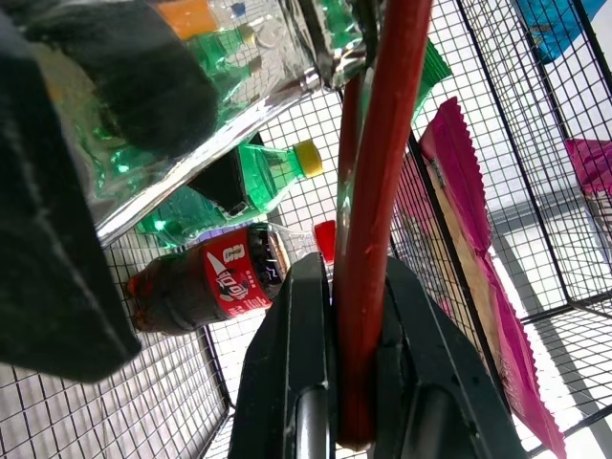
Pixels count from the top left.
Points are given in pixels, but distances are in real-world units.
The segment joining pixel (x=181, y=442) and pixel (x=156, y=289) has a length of 0.12 m.
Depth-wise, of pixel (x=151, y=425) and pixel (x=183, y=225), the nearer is pixel (x=151, y=425).
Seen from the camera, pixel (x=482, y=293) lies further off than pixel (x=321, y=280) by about 0.08 m.
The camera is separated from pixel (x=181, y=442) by 0.27 m.
